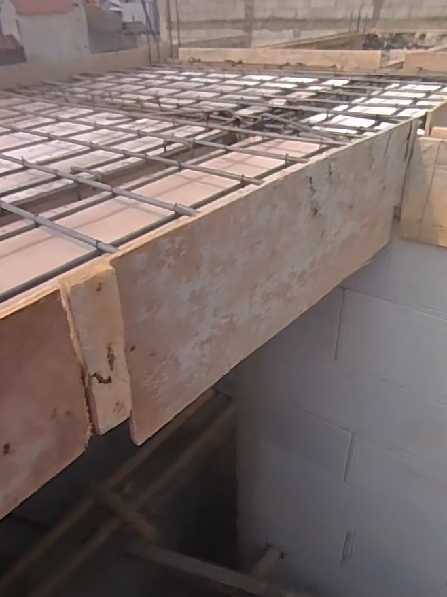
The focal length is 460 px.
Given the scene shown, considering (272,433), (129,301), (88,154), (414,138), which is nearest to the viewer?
(129,301)

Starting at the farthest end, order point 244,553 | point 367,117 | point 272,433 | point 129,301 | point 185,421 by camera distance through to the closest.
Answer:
point 185,421 → point 244,553 → point 272,433 → point 367,117 → point 129,301

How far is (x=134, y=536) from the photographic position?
5.378ft

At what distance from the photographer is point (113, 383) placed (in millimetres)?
376

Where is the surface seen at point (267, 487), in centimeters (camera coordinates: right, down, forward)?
(15.3, 64.9, 157.2)

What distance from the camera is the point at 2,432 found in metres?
0.312

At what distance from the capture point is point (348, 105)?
1.072 meters

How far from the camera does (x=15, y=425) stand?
0.318 metres

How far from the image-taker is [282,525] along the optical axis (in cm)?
157.8

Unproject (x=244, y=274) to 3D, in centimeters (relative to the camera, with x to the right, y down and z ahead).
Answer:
(2.3, -2.6, 49.2)

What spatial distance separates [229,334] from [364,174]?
12.78 inches

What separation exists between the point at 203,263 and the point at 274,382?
993 millimetres

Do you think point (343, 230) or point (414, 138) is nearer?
point (343, 230)

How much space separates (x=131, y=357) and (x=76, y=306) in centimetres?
9.0

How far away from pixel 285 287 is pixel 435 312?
45.3 centimetres

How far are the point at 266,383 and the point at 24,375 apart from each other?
1119mm

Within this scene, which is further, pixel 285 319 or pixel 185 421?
pixel 185 421

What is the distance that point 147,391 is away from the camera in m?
0.425

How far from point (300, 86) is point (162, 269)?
110.7 cm

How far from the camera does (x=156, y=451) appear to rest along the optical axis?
1.832 m

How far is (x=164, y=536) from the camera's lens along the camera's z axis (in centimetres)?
188.8

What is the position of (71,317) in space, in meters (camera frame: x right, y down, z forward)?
(-0.108, 0.014, 0.324)

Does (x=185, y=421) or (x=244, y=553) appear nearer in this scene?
(x=244, y=553)
